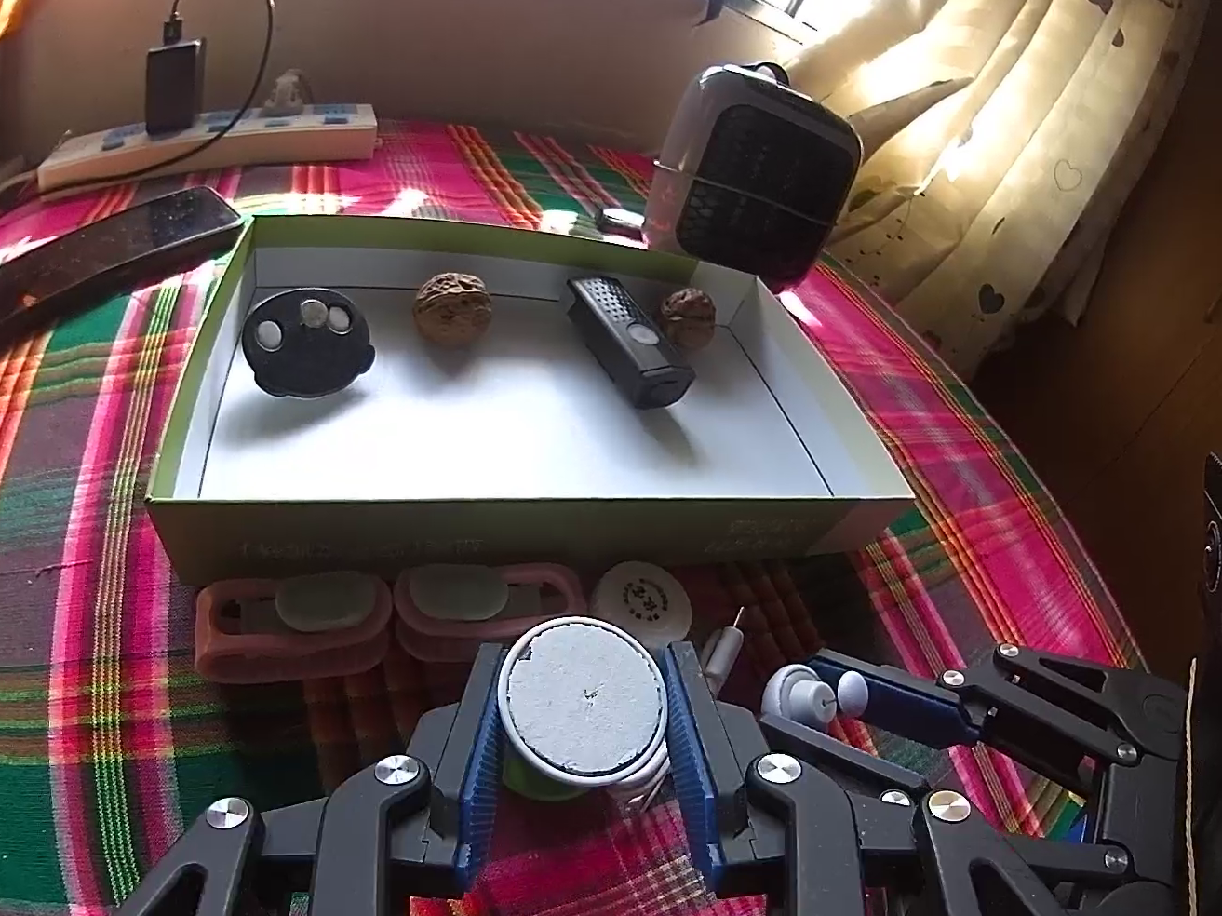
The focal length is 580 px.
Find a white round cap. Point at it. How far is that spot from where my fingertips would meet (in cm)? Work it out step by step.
Where the fingertips would meet: at (582, 663), depth ≈ 13.1 cm
White round cap: at (641, 602), depth ≈ 14.7 cm
Ahead = object depth - fingertip depth = 14.7 - 13.1 = 1.6 cm
Right of the fingertips ≈ 1.5 cm
Down from the fingertips ≈ -1.2 cm
Total distance = sqrt(ahead^2 + right^2 + down^2) = sqrt(1.6^2 + 1.5^2 + (-1.2)^2) = 2.5 cm
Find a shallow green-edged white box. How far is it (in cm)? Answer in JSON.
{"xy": [528, 522], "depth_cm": 13.6}
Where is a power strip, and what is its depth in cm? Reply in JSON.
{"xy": [289, 141], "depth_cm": 28.3}
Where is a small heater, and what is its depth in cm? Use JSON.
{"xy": [757, 169], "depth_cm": 26.8}
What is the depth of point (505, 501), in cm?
12.8
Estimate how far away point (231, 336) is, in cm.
17.0
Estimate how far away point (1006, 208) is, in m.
0.585
